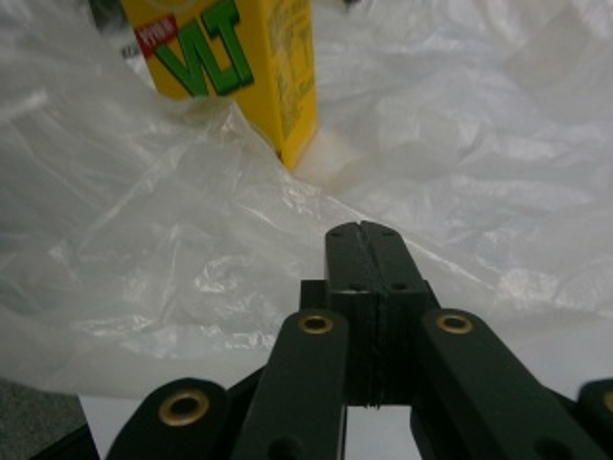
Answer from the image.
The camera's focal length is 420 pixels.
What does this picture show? My closed black gripper is in front of crumpled translucent plastic, with a yellow carton with green lettering near the top.
Find the distance between the yellow carton at [238, 66] and the camera. Reply in plain English. Relative to the camera, the yellow carton at [238, 66] sits at a depth of 0.164 m.
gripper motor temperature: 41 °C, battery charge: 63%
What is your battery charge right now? My battery charge is 63%.
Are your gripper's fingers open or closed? Closed together.
Are the camera and the point at [104, 436] separated by more than 0.26 m? True or false? False
Has the point at [190, 384] got more than 0.12 m of space between it and the camera? True or false? False
From where the camera is, is the point at [278, 342] the more distant one compared to the point at [190, 340]? True or false? False
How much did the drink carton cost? I can't tell its price from the photo.
